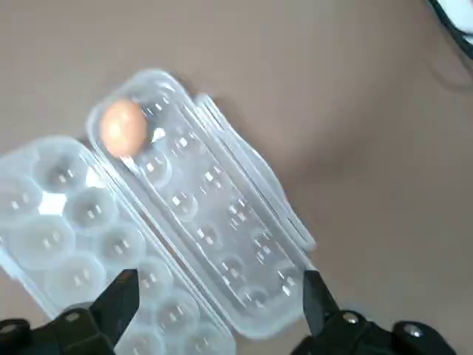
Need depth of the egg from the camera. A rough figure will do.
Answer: approx. 0.27 m
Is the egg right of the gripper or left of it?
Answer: left
